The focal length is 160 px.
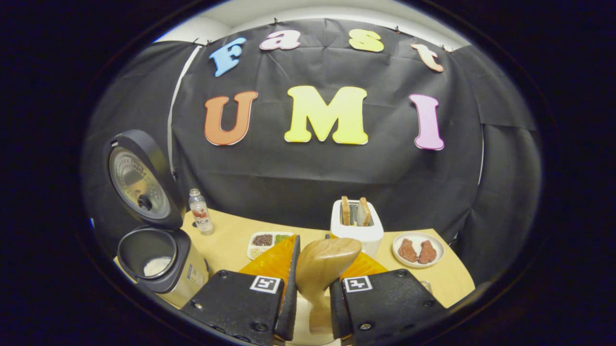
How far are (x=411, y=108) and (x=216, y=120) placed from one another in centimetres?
93.6

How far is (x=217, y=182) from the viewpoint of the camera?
0.684 meters

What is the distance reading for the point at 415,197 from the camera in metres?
0.599

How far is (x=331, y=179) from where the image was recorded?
25.00 inches

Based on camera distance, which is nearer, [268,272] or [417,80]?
[268,272]

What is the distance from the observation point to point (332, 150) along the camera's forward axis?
2.038 feet

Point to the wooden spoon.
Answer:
(324,269)

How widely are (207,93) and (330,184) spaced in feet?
2.799

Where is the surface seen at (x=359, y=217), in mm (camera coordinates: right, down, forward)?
(137, 130, 404)

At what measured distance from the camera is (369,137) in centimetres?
59.5

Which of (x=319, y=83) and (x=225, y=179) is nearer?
(x=319, y=83)

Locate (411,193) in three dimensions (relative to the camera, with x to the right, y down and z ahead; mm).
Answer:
(463, 88, 599)

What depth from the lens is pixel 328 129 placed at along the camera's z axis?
61.8cm

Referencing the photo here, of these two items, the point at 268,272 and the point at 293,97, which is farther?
the point at 293,97

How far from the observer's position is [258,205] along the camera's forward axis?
27.04 inches

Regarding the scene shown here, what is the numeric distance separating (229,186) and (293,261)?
2.305ft

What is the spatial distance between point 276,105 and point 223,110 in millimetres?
285

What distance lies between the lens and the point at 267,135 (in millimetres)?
632
